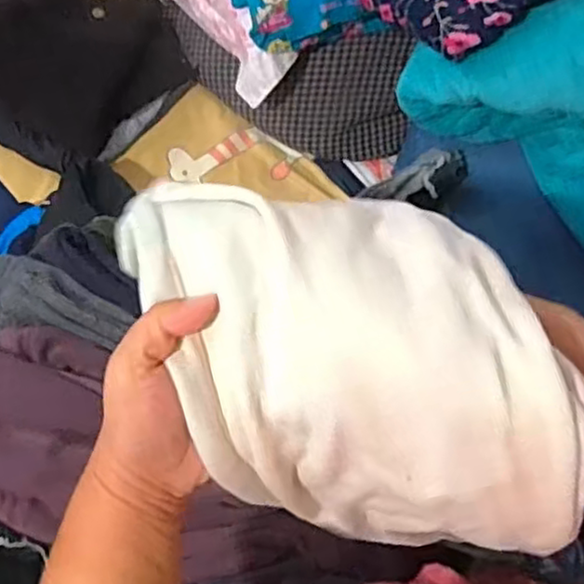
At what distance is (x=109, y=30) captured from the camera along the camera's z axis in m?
1.04

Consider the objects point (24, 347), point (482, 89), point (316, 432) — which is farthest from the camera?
point (482, 89)

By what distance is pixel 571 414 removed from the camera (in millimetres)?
332

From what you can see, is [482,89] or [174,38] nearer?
[482,89]

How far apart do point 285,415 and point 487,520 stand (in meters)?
0.11

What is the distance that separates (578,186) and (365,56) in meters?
0.36

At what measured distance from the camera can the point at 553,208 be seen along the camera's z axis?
3.219 ft

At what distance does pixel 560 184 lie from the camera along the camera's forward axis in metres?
0.96

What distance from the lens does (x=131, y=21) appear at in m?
1.06

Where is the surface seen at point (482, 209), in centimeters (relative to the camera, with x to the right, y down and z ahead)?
(26.3, -12.0, 103.7)

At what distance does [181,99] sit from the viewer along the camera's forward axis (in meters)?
1.14

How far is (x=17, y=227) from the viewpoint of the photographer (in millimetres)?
997

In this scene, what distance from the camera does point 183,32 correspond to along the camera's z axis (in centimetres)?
112.1

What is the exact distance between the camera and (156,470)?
0.36 metres

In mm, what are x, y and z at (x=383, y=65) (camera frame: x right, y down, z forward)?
(136, -348, 1077)

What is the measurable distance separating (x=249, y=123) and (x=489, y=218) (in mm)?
398

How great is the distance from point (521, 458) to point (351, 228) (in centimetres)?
13.2

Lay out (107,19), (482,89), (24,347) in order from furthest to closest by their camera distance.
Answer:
1. (107,19)
2. (482,89)
3. (24,347)

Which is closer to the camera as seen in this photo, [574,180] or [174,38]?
[574,180]

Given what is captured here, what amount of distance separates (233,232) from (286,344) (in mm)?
63

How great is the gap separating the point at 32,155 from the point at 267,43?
404 mm

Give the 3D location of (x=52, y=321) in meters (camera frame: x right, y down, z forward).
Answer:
(-0.232, 0.028, 0.657)
